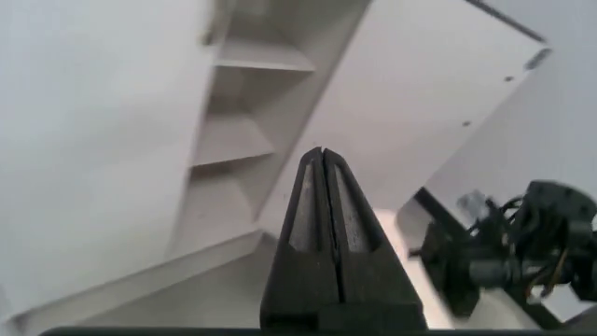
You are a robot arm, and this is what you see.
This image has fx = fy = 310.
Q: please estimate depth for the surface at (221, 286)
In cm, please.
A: It's roughly 67.6 centimeters from the lens.
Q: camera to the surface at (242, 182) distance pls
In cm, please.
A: I'd say 60.0 centimeters.
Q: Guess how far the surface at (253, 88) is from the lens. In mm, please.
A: It's 520 millimeters away.
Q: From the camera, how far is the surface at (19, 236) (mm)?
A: It's 280 millimeters away.
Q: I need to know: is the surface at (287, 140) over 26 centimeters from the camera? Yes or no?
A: yes
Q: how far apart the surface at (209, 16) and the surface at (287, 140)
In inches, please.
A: Estimated: 9.1 inches.
